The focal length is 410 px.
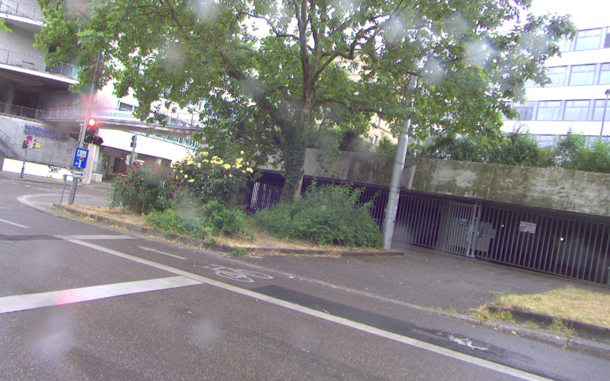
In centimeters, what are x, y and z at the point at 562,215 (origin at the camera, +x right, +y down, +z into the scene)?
(1086, 101, 1777)

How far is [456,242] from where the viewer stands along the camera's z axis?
63.7ft

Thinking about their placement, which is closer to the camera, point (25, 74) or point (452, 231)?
point (452, 231)

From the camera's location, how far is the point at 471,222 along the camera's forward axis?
19.1 m

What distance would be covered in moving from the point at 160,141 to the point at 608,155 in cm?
3784

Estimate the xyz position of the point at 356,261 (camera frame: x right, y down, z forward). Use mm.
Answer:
(1434, 1933, 11635)

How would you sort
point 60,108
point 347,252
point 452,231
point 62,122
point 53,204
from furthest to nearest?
point 60,108
point 62,122
point 452,231
point 53,204
point 347,252

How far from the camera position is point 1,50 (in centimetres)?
3666

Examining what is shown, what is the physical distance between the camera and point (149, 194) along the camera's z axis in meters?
12.9

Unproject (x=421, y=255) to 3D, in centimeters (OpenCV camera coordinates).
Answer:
(466, 250, 1665)

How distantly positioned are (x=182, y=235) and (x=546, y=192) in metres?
14.0

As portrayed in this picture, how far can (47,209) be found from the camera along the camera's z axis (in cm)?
1297

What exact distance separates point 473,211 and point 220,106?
12598 mm

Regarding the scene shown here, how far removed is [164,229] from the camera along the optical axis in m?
10.8

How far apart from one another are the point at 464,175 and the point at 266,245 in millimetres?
11212

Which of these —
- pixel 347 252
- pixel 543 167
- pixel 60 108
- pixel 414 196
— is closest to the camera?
pixel 347 252

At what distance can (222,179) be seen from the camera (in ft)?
37.2

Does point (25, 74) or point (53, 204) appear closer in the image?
point (53, 204)

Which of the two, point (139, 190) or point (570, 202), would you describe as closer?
point (139, 190)

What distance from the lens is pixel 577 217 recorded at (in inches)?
689

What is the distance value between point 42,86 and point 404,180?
128ft

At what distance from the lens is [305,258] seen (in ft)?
35.1

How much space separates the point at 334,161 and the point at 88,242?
40.1 feet
